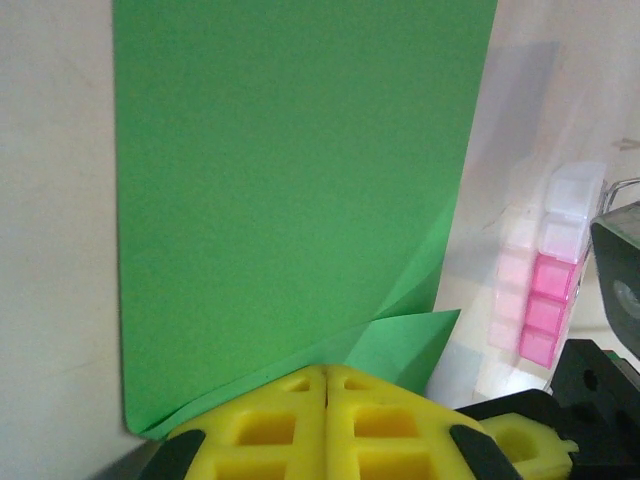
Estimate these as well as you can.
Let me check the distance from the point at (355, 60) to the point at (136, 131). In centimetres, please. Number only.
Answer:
4.5
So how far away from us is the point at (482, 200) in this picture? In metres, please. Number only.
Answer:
0.153
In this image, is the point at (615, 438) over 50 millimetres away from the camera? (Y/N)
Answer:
Y
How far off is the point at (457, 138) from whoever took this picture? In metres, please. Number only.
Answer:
0.112
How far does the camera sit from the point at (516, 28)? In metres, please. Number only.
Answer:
0.138
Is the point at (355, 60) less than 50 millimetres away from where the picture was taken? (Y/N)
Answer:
N
